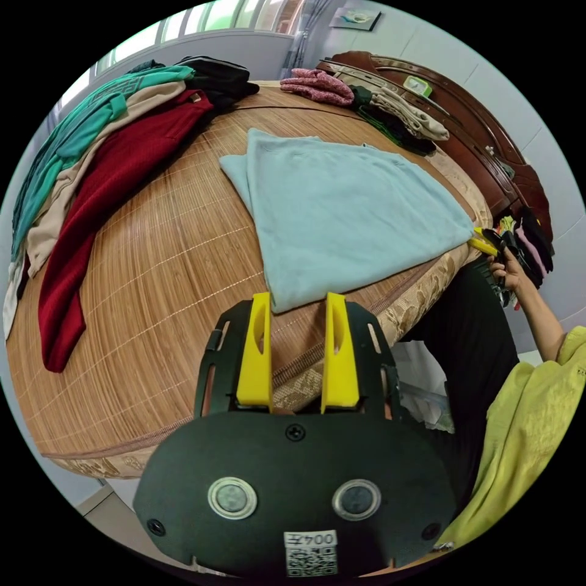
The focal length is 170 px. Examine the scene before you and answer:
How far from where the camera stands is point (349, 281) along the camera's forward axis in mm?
206

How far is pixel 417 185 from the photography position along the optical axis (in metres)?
0.35

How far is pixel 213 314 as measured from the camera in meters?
0.17

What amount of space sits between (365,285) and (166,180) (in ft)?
1.27

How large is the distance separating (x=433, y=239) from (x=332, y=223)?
222 millimetres

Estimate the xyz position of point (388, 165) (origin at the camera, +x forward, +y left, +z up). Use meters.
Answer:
(0.324, -0.240, 0.339)

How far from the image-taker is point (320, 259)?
207 millimetres

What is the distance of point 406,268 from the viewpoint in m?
0.24

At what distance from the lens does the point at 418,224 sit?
264mm

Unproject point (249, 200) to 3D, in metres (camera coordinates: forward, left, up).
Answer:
(0.214, 0.063, 0.137)

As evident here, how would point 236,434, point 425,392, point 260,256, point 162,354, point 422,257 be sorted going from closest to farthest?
point 236,434 → point 162,354 → point 260,256 → point 422,257 → point 425,392

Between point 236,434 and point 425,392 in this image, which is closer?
point 236,434

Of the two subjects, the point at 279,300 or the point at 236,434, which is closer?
the point at 236,434

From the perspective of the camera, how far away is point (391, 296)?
228 mm

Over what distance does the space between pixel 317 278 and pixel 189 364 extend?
17.0 centimetres

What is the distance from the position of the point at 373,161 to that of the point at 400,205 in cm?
16.6

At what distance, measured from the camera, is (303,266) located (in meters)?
0.20

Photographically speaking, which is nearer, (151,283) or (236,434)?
(236,434)

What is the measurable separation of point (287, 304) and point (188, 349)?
117 mm

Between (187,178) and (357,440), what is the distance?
38.4 cm

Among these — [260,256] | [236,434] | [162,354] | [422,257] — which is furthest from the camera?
[422,257]

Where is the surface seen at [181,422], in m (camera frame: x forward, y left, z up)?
(0.129, 0.120, -0.131)

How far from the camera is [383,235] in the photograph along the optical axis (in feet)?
0.77
